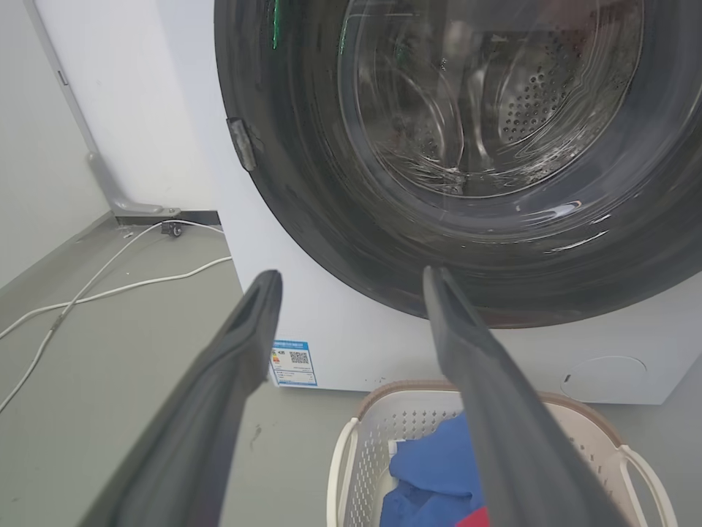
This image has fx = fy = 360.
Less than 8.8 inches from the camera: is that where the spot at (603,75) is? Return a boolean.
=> false
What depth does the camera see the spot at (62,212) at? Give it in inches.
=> 38.6
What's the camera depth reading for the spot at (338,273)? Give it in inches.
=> 15.5
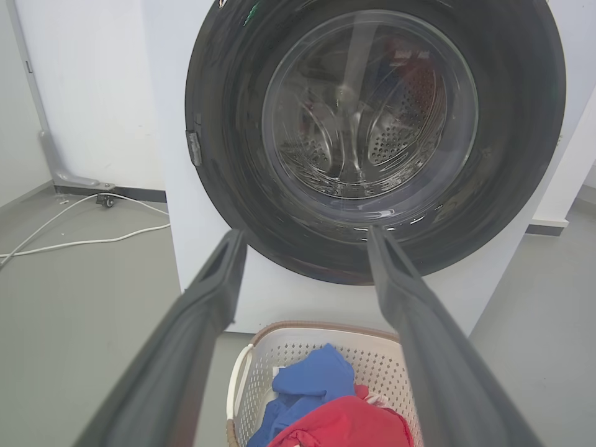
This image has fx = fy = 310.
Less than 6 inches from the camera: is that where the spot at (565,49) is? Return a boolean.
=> false
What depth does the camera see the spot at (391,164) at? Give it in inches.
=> 19.8
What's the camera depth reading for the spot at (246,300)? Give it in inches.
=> 24.1
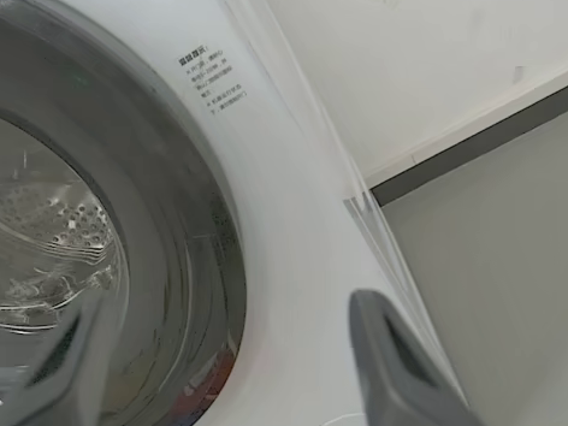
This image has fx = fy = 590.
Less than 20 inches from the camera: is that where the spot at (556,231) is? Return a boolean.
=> false
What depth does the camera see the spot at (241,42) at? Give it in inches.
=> 16.5
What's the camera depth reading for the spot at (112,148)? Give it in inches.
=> 16.2
